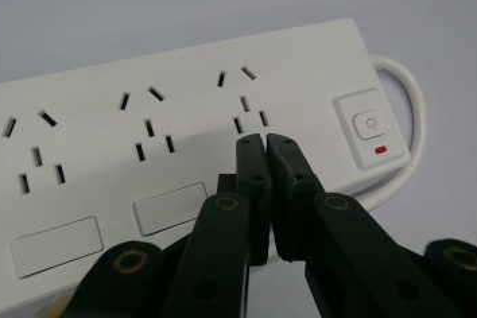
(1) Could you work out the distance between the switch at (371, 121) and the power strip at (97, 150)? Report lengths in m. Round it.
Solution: about 0.13 m
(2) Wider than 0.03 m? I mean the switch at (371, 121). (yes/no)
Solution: no
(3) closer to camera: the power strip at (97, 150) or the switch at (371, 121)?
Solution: the power strip
